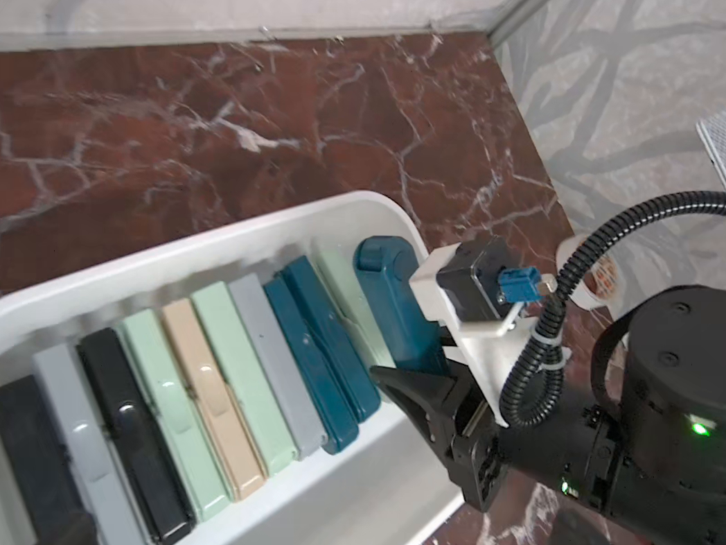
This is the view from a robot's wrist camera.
Q1. Which is further into the scene, the spot at pixel 250,141 or the spot at pixel 602,299? Format: JSON
A1. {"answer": "spot at pixel 602,299"}

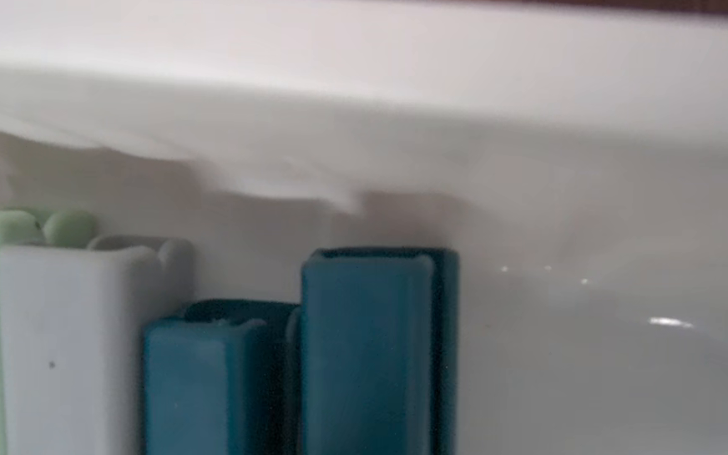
Q2. Which is further into the scene, the spot at pixel 176,0 or the spot at pixel 680,356? Format: JSON
A2. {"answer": "spot at pixel 680,356"}

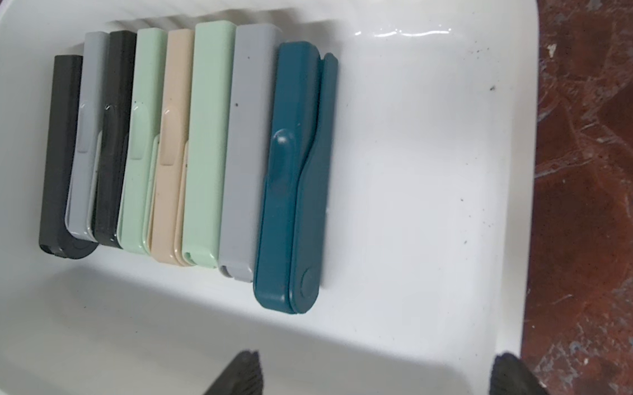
Q3. Which is further into the scene, the spot at pixel 229,68 or the spot at pixel 38,168? Format: JSON
A3. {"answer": "spot at pixel 38,168"}

